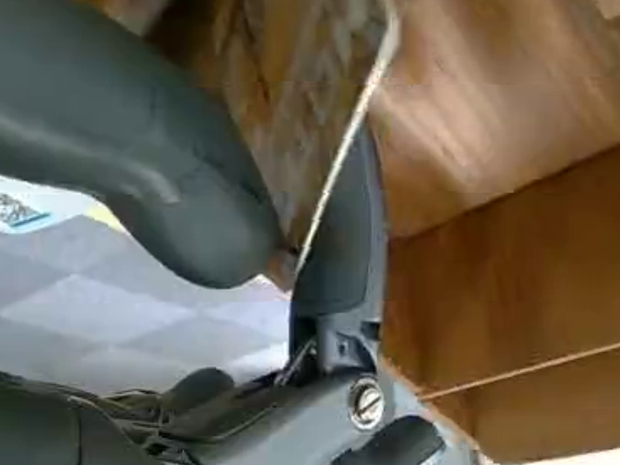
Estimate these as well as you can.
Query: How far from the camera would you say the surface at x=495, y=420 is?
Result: I'd estimate 23.9 cm.
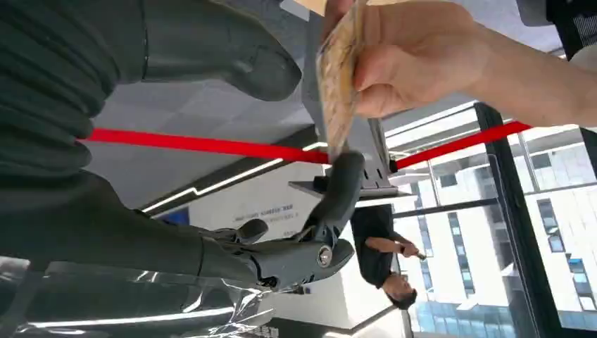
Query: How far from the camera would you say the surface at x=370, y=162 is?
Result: I'd estimate 125.9 cm.
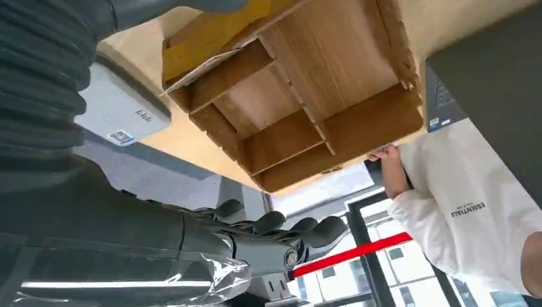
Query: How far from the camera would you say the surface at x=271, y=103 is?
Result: I'd estimate 32.3 cm.
